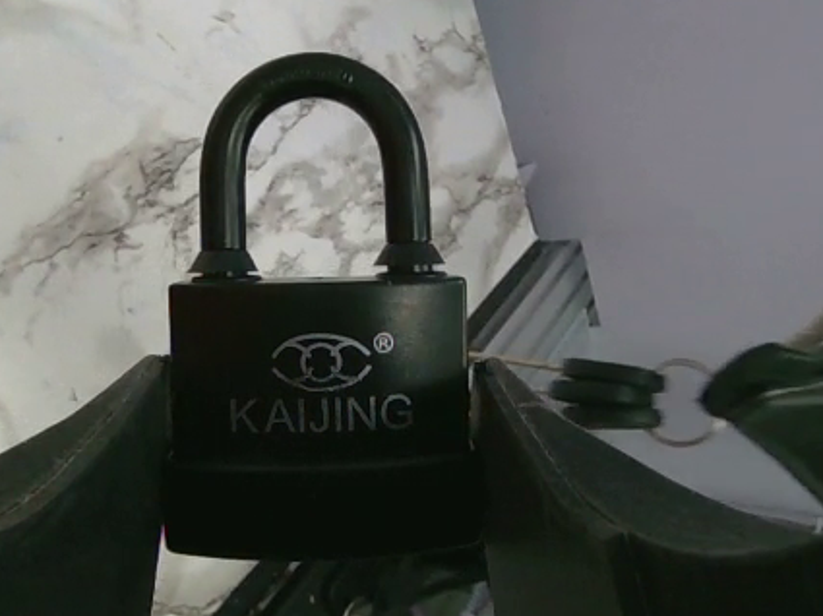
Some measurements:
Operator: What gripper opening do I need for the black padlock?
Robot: For the black padlock, the width is 0.05 meters.
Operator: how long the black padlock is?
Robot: Taking its longest dimension, the black padlock measures about 0.09 meters.
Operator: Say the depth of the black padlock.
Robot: Along the camera's viewing axis, the black padlock is 0.13 meters out.
